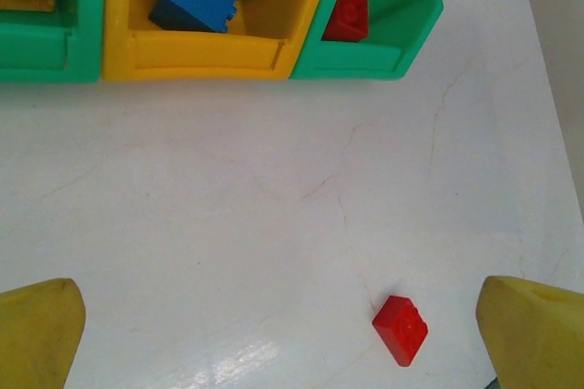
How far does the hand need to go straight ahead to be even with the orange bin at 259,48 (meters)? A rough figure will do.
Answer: 0.18 meters
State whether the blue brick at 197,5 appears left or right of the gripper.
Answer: Left
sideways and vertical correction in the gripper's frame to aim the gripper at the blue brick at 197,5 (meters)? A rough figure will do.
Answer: 0.05 meters to the left, then 0.05 meters up
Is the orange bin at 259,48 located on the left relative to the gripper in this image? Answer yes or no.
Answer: Yes
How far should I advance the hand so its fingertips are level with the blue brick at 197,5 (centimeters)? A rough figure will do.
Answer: 18 centimeters
